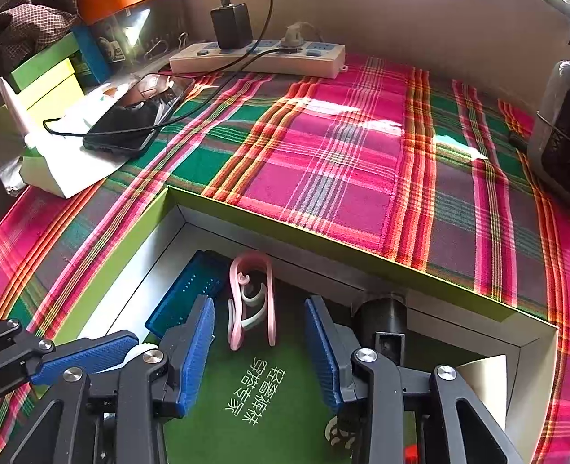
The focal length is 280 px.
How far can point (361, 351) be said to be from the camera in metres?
0.081

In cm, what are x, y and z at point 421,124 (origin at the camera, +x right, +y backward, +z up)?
(13.7, -23.5, 10.4)

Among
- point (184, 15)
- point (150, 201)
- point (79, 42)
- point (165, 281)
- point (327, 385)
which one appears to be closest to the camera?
point (327, 385)

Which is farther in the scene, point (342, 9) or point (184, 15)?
point (184, 15)

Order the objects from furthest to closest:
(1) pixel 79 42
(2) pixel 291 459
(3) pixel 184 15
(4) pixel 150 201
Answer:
1. (3) pixel 184 15
2. (1) pixel 79 42
3. (4) pixel 150 201
4. (2) pixel 291 459

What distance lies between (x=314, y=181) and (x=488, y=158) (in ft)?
0.590

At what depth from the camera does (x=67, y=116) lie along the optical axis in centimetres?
21.0

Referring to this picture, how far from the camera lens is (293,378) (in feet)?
0.396

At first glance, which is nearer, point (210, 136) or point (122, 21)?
point (210, 136)

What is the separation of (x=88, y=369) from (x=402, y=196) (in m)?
0.216

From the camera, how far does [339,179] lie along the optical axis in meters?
0.195

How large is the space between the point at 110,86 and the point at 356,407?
0.570 metres

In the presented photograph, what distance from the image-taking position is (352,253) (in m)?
0.123

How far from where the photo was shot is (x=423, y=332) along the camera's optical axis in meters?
0.127

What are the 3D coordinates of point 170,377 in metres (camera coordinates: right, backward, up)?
(-0.033, -0.069, -0.043)

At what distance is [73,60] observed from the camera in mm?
325

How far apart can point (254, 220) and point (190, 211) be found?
0.048 m

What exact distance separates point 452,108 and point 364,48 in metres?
0.190

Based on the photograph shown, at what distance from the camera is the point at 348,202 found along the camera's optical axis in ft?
0.598

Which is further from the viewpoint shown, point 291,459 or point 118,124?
point 118,124

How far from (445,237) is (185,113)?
0.903 ft

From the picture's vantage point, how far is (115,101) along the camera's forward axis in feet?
0.855

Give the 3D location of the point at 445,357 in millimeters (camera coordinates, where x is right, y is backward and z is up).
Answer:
(87, -118, -65)
